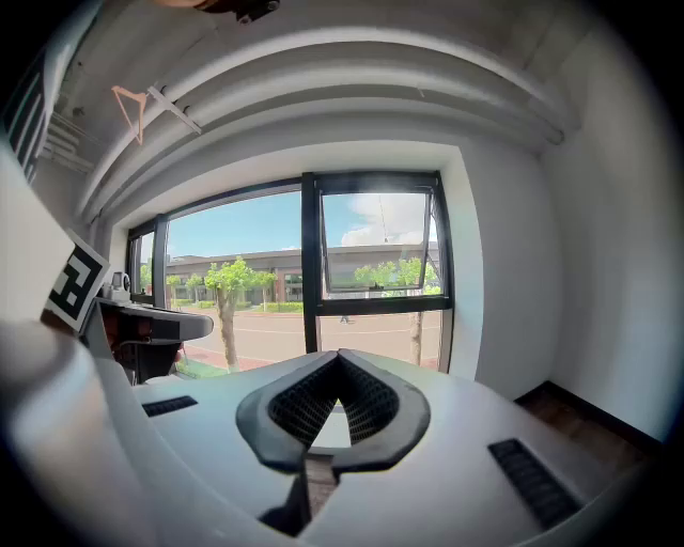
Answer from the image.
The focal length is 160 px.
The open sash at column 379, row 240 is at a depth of 116.3 cm.
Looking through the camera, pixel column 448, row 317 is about 92.9 cm away.
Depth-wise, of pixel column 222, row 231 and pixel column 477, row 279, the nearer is pixel column 477, row 279.
